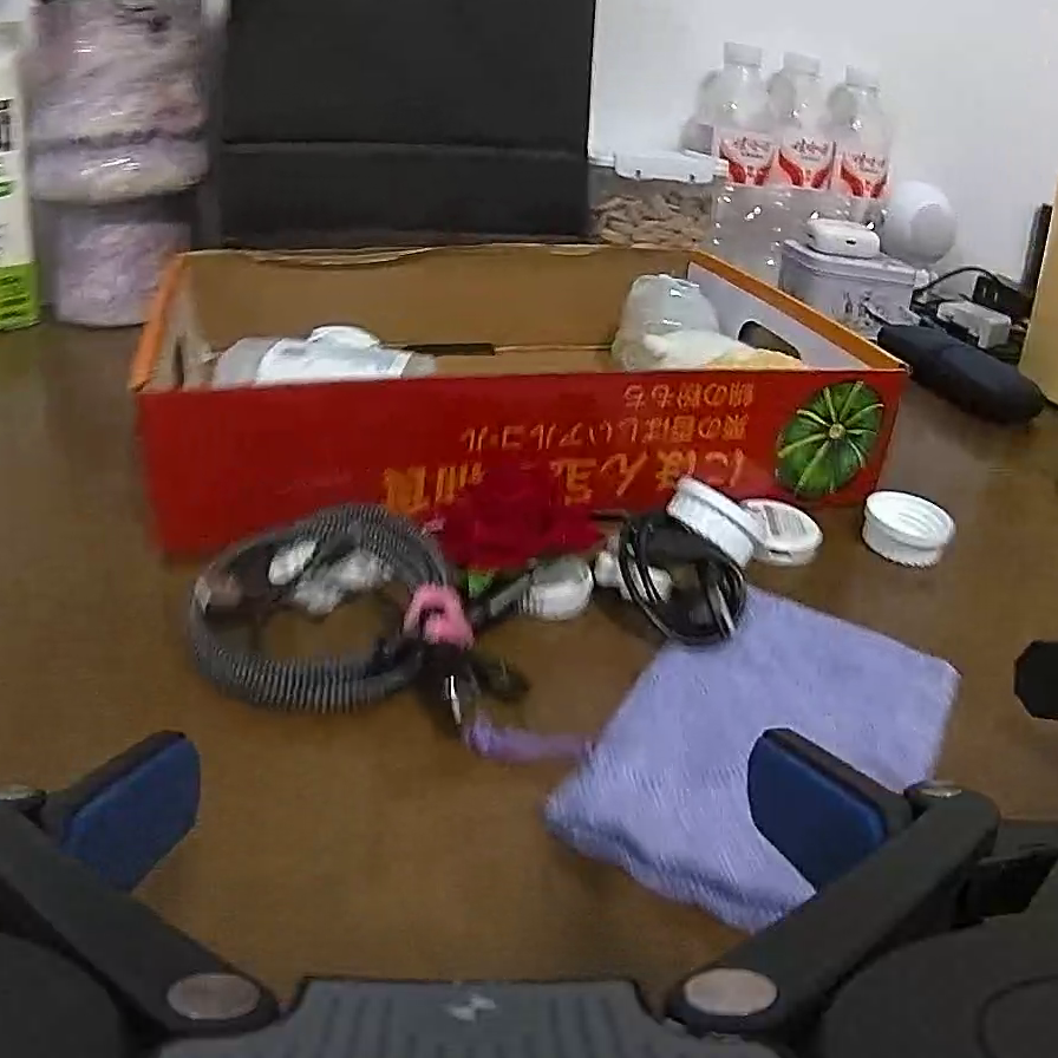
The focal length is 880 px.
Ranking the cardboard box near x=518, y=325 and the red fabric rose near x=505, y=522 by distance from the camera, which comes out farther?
the cardboard box
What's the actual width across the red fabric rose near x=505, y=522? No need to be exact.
48 mm
